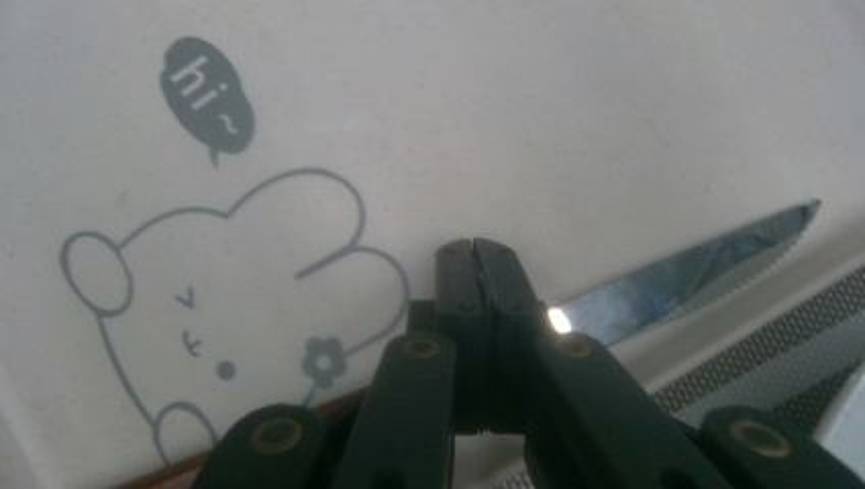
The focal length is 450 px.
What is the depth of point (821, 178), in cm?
12.2
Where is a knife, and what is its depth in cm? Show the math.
Pixel: (696, 276)
Edge pixels: (687, 248), (710, 300)
Span in the image = √((710 − 687)² + (300 − 248)²) = 57 px
Physical span ≈ 1.6 cm
Depth = focal length × physical span ÷ span in the image = 450 × 1.6 ÷ 57 = 12.6 cm
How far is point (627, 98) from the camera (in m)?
0.12
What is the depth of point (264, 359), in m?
0.11
